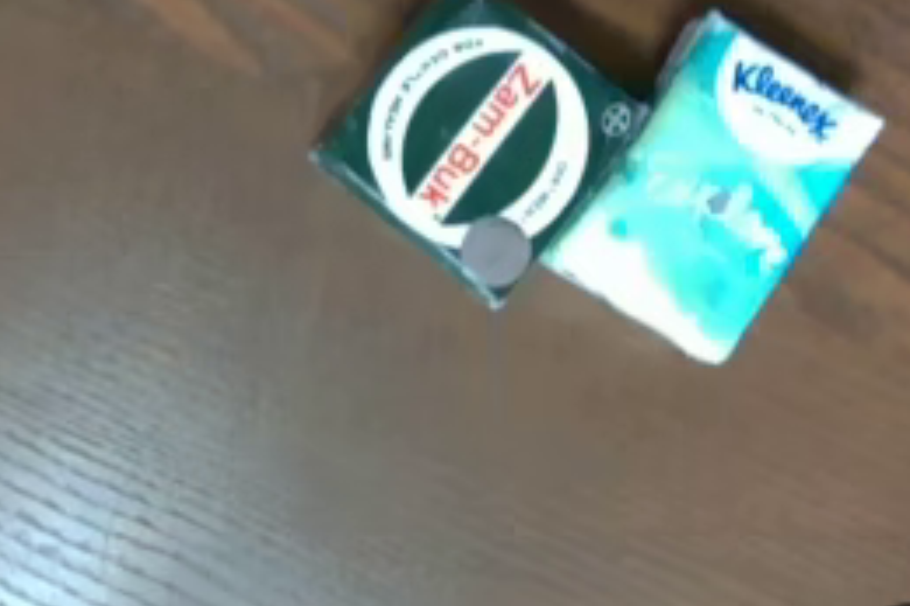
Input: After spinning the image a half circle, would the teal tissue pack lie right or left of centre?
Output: left
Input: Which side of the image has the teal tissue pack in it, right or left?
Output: right
